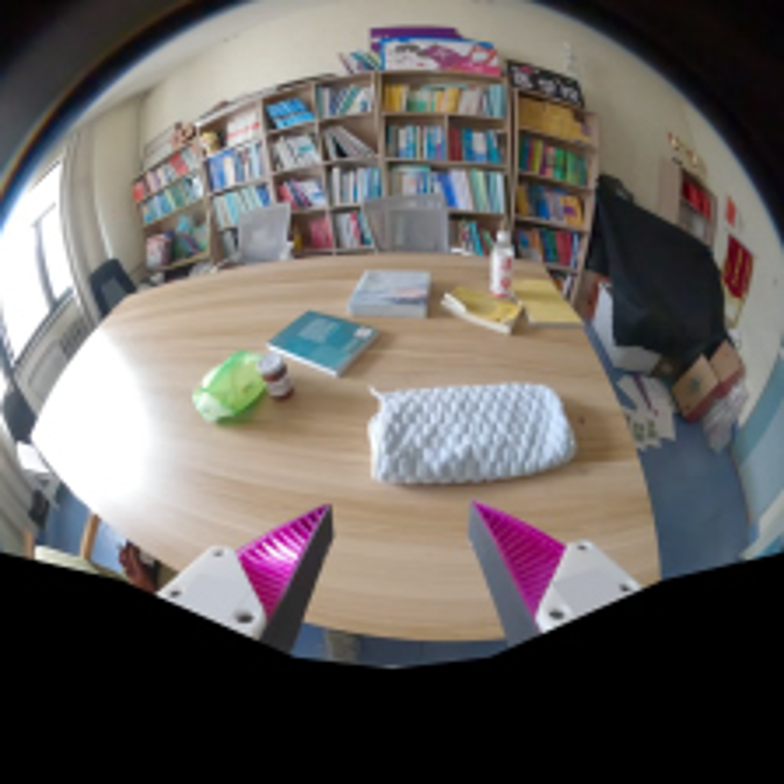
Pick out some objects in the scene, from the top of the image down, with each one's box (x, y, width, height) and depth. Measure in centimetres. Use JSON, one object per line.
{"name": "wooden bookshelf", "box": [378, 70, 136, 175], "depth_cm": 185.2}
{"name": "wooden bookshelf", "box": [133, 144, 77, 136], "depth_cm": 173.2}
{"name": "gray chair", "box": [360, 192, 92, 60], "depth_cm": 146.0}
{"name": "gray chair", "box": [228, 203, 62, 59], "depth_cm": 186.6}
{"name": "white plastic bottle", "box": [490, 231, 24, 67], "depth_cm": 74.6}
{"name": "light blue book", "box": [346, 270, 84, 48], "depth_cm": 83.8}
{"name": "yellow book", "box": [511, 280, 70, 46], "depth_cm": 82.3}
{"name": "cardboard box", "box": [592, 284, 70, 90], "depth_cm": 154.6}
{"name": "yellow book", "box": [441, 287, 81, 45], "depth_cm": 79.2}
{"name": "teal book", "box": [270, 312, 108, 66], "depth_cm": 72.1}
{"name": "green plastic bag", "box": [192, 350, 74, 70], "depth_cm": 59.5}
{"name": "small brown bottle", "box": [259, 354, 35, 45], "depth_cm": 57.3}
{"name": "white quilted pouch", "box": [368, 385, 210, 98], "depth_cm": 50.7}

